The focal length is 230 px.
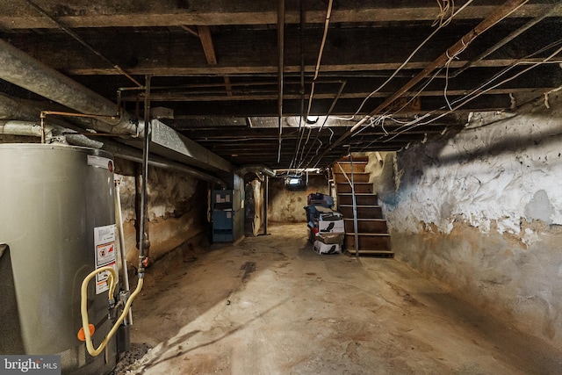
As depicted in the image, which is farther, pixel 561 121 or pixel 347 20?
pixel 561 121

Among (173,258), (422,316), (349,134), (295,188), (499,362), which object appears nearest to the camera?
(499,362)

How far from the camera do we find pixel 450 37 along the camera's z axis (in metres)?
1.25

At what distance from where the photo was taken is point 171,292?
2598 millimetres

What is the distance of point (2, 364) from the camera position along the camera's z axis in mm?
1059

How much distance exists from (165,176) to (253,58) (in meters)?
2.93

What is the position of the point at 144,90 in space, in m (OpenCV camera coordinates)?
(-0.98, -0.70, 1.67)

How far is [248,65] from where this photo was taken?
1.31 metres

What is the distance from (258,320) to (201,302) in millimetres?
684

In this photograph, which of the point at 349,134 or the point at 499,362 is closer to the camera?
the point at 499,362

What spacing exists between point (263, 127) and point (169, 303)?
205 centimetres

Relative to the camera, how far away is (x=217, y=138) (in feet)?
9.66

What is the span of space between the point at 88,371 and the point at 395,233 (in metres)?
4.10

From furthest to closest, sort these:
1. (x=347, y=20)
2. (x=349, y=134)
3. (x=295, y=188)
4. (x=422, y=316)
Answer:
(x=295, y=188), (x=349, y=134), (x=422, y=316), (x=347, y=20)

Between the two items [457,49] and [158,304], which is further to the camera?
[158,304]

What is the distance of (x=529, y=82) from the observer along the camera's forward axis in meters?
1.59

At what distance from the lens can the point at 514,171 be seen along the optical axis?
6.30 feet

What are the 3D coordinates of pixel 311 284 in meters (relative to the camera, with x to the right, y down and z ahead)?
(0.37, 1.18, 2.83)

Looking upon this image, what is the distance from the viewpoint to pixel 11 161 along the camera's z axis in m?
1.06

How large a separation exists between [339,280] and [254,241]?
2797 mm

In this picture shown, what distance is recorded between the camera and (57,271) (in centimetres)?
112

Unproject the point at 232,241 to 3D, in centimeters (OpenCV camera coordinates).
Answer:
(-106, 116, 503)

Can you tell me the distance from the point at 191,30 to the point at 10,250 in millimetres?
1356
